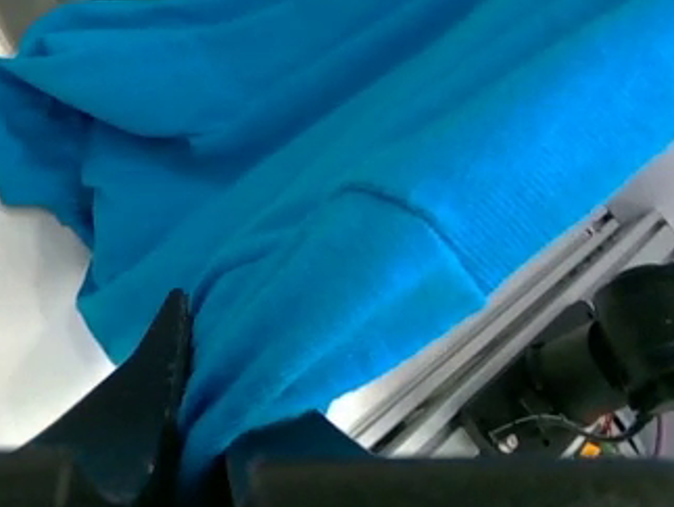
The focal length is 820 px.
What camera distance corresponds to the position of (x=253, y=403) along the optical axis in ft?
0.30

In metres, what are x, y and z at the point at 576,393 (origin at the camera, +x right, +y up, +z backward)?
(0.164, -0.096, -0.601)

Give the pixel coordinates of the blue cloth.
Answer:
(416, 142)

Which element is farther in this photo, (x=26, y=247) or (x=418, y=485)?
(x=26, y=247)

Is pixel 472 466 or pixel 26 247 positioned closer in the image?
pixel 472 466

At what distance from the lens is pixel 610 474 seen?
36mm

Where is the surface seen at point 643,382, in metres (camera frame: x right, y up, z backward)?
(0.189, -0.080, -0.547)

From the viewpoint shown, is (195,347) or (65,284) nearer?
(195,347)

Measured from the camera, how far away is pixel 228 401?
3.70 inches

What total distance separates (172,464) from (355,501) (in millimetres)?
47

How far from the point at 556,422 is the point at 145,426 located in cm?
56.3

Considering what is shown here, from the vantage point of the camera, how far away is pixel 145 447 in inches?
3.11

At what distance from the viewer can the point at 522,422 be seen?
1.978 ft

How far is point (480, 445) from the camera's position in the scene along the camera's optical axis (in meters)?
0.58

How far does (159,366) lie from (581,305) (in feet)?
2.18

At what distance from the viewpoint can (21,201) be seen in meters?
0.45

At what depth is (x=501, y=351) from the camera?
2.136 ft
